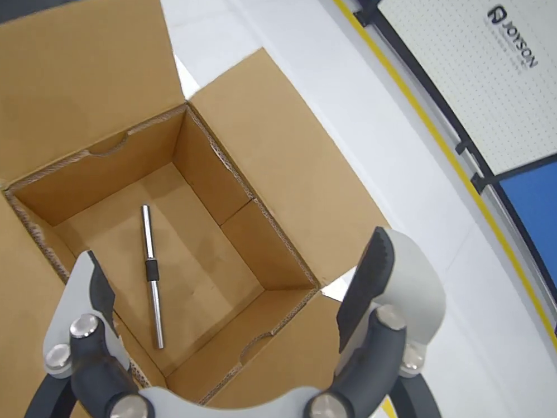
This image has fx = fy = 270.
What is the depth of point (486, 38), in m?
1.457
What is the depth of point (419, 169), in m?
1.700
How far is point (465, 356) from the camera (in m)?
1.471
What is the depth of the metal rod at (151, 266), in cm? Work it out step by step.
Physical size ≈ 22.0 cm
Edges: (144, 205), (162, 349)
Size in pixels = sqrt((162 - 144)^2 + (349 - 205)^2) = 145 px
Depth = focal length * physical size / size in pixels = 270 * 22.0 / 145 = 41.0 cm
